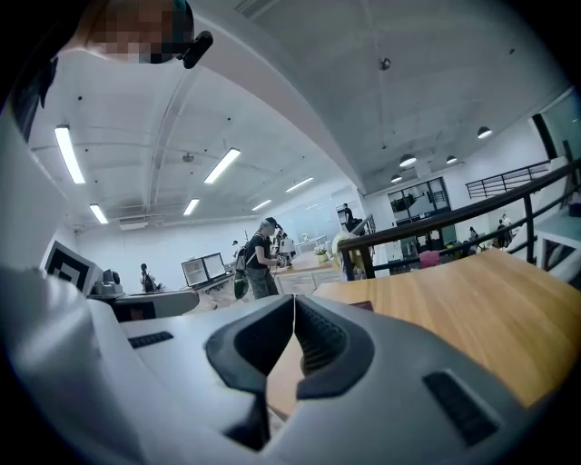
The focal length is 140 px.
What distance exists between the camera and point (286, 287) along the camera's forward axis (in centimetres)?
306.2

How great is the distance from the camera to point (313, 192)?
5608 millimetres

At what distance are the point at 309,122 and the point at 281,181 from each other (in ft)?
15.147

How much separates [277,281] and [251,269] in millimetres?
383

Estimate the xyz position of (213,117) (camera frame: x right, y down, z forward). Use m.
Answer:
(-1.561, -2.085, 1.926)

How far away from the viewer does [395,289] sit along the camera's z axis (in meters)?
0.562

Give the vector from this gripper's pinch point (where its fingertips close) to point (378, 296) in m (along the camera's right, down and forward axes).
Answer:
(0.409, 0.286, 0.463)

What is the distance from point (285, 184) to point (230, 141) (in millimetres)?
3196

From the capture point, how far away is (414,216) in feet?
16.314

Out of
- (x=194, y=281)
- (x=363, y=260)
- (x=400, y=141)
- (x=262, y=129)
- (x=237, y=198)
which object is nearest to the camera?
(x=363, y=260)

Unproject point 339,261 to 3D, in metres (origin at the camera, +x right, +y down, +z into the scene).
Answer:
(0.343, 0.263, 1.026)

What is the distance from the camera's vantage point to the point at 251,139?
9.528 feet

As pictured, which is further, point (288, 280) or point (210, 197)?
point (210, 197)

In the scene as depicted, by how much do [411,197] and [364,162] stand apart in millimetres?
2867

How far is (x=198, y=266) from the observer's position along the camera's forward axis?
7.126ft

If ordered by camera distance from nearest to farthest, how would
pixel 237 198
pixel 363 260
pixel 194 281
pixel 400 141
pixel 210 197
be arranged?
pixel 363 260, pixel 194 281, pixel 400 141, pixel 210 197, pixel 237 198

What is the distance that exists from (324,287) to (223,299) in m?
3.502

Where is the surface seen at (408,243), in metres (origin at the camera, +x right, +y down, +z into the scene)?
(5.162, 0.752, 5.243)

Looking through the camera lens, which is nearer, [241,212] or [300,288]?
[300,288]

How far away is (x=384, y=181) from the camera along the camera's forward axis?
533.1cm

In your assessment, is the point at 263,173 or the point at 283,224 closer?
the point at 263,173

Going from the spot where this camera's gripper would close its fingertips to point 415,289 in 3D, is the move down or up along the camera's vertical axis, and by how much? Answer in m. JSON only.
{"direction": "down", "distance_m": 0.235}

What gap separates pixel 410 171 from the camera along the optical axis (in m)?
4.626

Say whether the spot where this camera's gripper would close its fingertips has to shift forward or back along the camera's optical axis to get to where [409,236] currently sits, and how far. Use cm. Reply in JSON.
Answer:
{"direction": "forward", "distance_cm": 59.0}

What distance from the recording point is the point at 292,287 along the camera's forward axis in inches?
116.53

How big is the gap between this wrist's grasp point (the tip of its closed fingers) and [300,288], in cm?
294.4

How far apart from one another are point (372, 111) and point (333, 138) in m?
2.222
